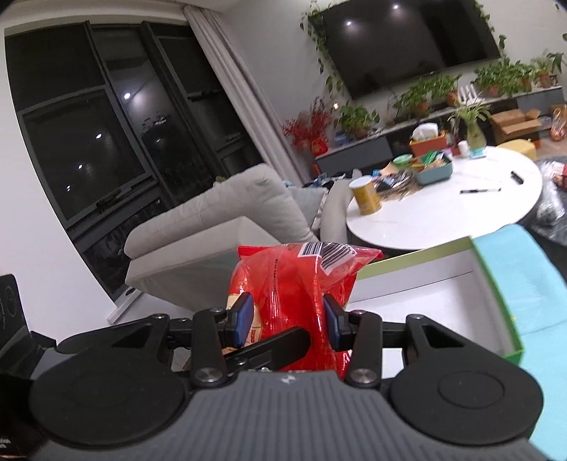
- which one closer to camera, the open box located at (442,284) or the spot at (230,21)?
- The open box located at (442,284)
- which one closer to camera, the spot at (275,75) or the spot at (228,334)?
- The spot at (228,334)
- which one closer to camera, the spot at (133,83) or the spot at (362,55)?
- The spot at (133,83)
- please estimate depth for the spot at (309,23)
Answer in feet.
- Approx. 5.9 ft
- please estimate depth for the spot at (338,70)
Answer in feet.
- Approx. 6.5 ft
